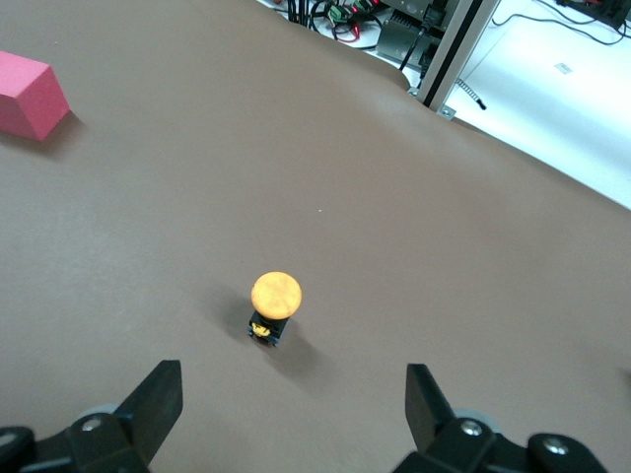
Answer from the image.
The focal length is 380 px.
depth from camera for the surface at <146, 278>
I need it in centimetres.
35.4 centimetres
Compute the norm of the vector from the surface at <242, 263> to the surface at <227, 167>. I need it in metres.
0.128 metres
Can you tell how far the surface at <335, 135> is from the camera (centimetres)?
49.9 centimetres
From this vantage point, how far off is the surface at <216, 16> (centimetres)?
60.5 centimetres
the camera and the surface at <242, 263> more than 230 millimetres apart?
yep
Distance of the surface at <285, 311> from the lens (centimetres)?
27.7 centimetres
